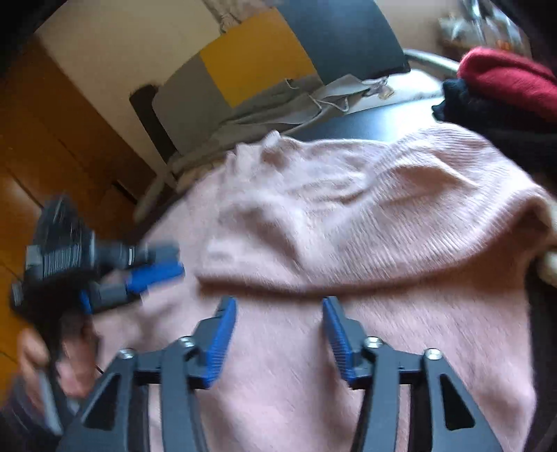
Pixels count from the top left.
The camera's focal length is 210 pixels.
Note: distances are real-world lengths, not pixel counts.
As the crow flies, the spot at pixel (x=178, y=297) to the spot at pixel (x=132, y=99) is 1.216 m.
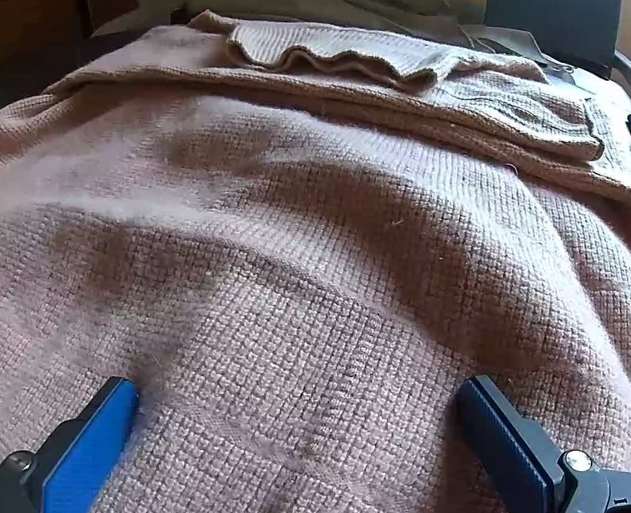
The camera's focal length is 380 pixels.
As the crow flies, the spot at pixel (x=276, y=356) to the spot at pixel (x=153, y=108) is 0.177 m.
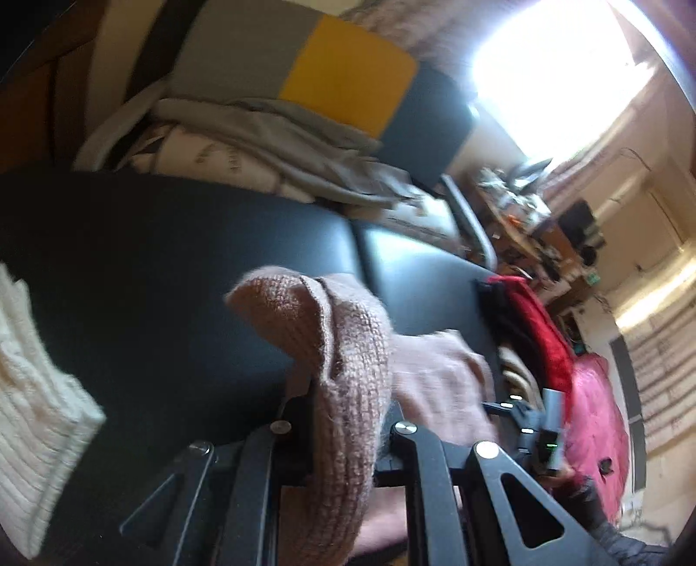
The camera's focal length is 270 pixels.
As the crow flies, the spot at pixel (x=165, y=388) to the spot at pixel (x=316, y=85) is 0.843 m.
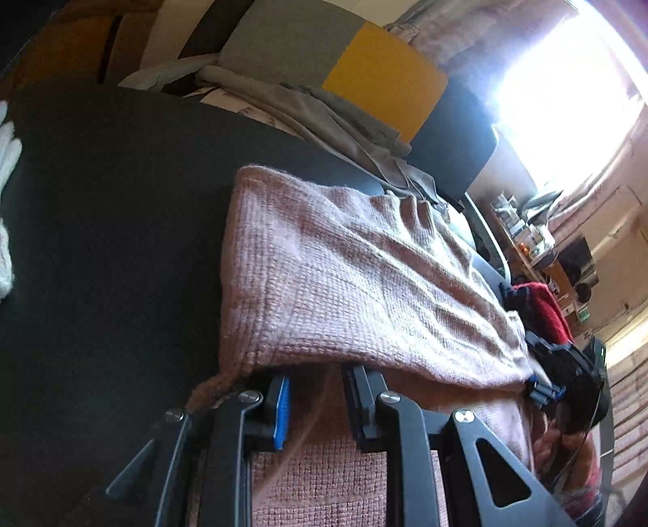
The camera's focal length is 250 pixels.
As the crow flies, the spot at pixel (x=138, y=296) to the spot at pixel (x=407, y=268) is 0.208 m.
